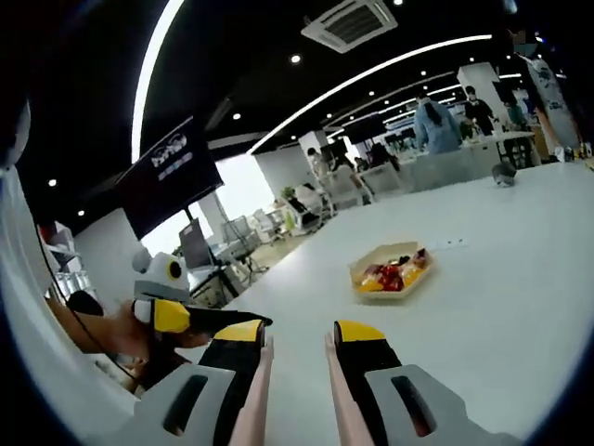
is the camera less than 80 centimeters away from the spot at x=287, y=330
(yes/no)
Yes
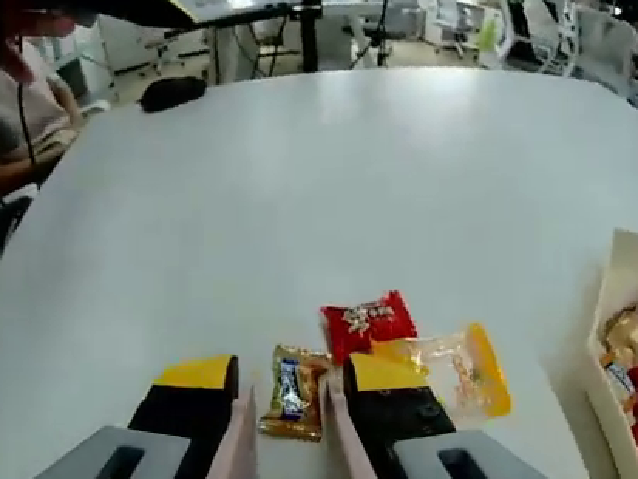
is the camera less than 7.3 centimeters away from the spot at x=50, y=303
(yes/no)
No
